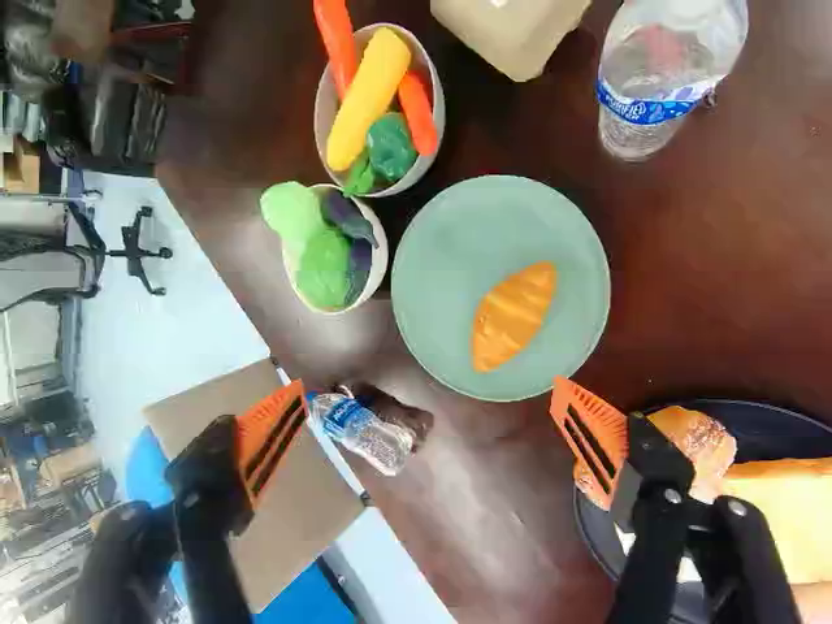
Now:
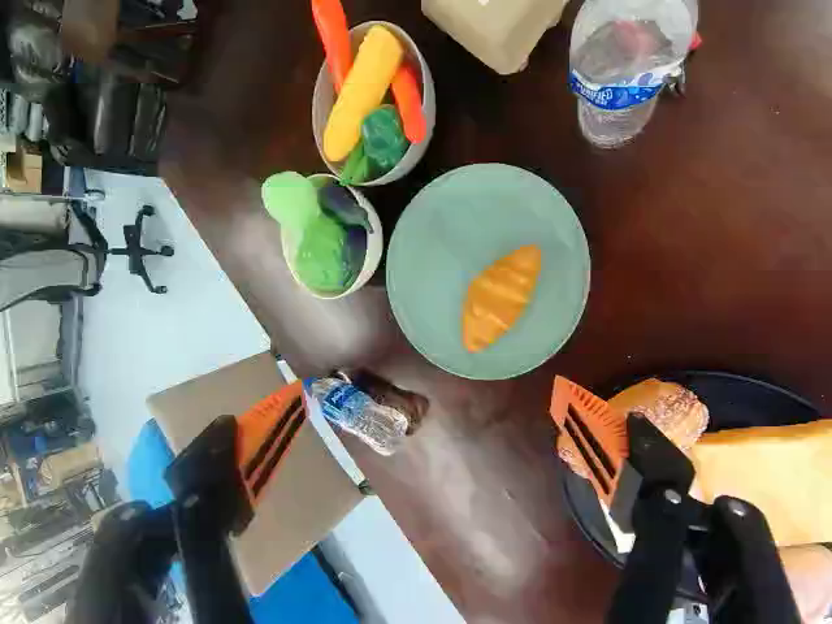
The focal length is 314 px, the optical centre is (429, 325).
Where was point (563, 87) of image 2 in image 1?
[582, 96]
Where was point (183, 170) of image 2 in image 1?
[181, 175]
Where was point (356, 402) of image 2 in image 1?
[359, 419]
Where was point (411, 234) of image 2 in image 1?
[417, 247]
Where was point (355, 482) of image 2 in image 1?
[356, 493]
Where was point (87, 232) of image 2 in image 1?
[85, 233]
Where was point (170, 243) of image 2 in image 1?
[169, 245]
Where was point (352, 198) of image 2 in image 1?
[356, 209]
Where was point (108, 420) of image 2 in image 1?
[107, 422]
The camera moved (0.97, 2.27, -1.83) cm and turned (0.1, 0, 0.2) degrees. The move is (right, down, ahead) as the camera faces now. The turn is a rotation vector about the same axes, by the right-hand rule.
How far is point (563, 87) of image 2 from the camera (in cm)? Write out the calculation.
Match in image 1: (582, 96)
Lens distortion: small
Corrected for the turn = (582, 96) rotated by (-0.1, 0, -0.2) degrees = (581, 96)
Parallax in x = 581 - 563 = 18 px
Pixels from centre = 581 - 429 = 152 px
Depth = (focal length * move right - pixels from centre * move ahead) / parallax = (314 * 0.97 - 152 * (-1.83)) / 18 = (304.58 - (-278.16)) / 18 = 582.74 / 18 = 32.4 cm
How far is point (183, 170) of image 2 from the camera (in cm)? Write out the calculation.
Match in image 1: (181, 175)
Lens distortion: small
Corrected for the turn = (181, 175) rotated by (-0.1, 0, -0.2) degrees = (181, 177)
Parallax in y = 177 - 170 = 7 px, too small to triangulate
Estimated depth ≈ 64.6 cm
